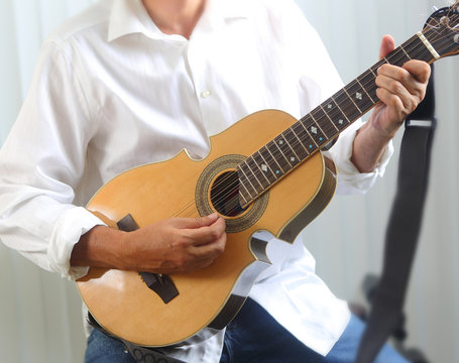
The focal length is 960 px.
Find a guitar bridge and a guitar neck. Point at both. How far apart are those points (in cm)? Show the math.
Guitar bridge: at (150, 277), depth ≈ 159.8 cm
Guitar neck: at (323, 124), depth ≈ 154.4 cm
Offset across the image ≈ 37.9 cm
Depth offset = 159.8 − 154.4 = 5.4 cm
Total distance = √(offset across the image² + depth offset²) = √(37.9² + 5.4²) = 38.3 cm
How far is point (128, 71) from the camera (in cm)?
175.1
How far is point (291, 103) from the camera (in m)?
1.78
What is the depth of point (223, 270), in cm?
158.1
